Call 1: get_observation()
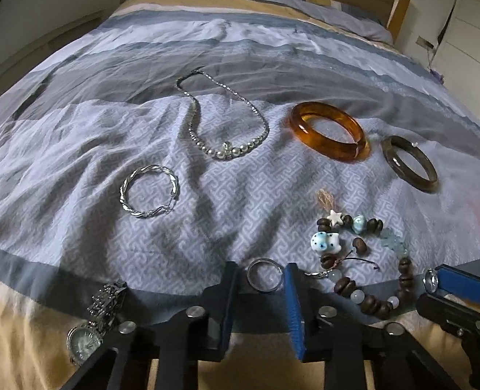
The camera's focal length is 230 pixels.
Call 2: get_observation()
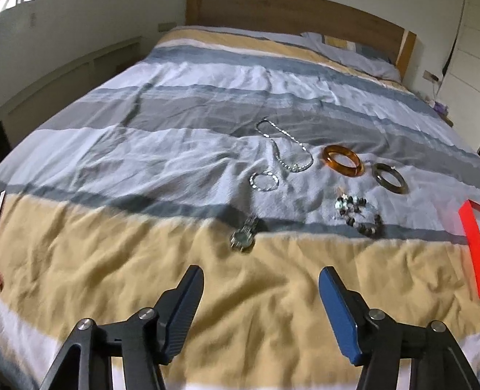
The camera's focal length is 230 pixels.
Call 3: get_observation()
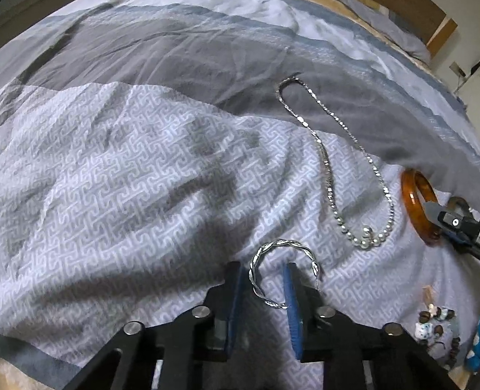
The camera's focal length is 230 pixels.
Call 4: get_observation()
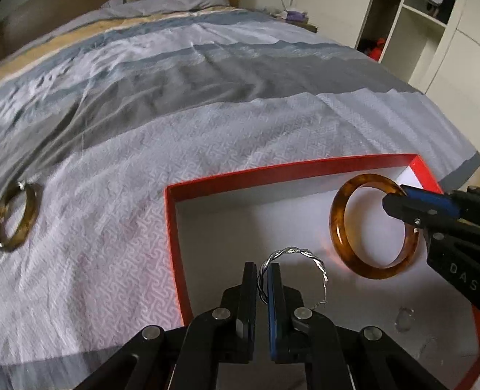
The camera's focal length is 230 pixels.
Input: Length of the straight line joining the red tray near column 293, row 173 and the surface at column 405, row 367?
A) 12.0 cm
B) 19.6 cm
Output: A
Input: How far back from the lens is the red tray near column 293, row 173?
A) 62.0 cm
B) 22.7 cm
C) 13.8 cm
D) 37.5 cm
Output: C
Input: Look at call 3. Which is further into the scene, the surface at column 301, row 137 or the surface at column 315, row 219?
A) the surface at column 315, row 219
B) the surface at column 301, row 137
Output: B
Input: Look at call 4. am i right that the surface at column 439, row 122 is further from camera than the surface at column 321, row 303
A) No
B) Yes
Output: B
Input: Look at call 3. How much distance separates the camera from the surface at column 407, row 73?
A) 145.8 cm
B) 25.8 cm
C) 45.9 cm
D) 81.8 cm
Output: C
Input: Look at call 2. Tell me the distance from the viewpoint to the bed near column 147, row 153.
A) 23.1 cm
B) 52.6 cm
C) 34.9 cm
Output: C
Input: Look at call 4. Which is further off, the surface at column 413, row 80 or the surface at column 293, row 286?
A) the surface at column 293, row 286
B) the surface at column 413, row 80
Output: B
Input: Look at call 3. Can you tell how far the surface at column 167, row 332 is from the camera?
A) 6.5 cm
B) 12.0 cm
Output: A
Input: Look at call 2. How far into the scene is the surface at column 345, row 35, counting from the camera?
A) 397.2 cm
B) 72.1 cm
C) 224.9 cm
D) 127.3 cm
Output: D
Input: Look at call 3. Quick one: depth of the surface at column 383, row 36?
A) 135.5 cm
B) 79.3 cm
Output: B
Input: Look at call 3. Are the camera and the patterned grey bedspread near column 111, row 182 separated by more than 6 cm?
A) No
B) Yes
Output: B
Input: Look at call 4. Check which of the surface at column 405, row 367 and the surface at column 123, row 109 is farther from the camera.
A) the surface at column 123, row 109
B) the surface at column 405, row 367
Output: A
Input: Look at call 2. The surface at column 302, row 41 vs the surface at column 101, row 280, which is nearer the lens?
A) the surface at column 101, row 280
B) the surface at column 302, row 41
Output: A
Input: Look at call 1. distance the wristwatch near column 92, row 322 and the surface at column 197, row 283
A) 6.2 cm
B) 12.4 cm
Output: A
